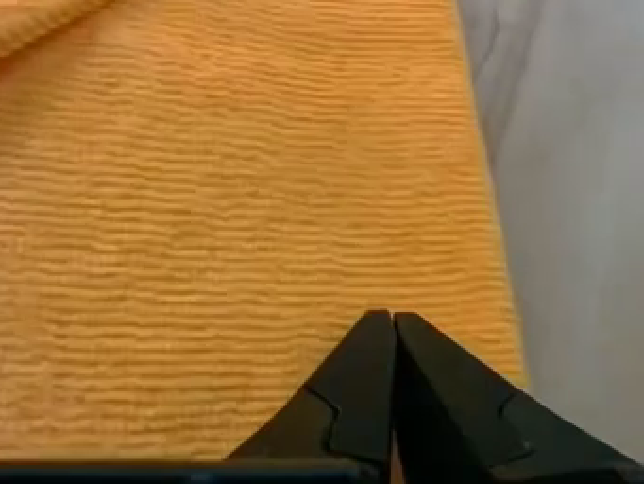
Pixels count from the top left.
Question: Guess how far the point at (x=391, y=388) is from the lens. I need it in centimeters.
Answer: 7.6cm.

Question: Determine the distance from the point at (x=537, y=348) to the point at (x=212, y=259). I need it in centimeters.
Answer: Approximately 7.0cm.

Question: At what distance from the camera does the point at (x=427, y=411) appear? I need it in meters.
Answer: About 0.076m.

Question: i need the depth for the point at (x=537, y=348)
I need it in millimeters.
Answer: It's 128mm away.

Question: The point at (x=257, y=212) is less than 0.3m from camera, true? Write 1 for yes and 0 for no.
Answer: 1

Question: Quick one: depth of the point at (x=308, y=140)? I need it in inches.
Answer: Estimated at 4.9in.

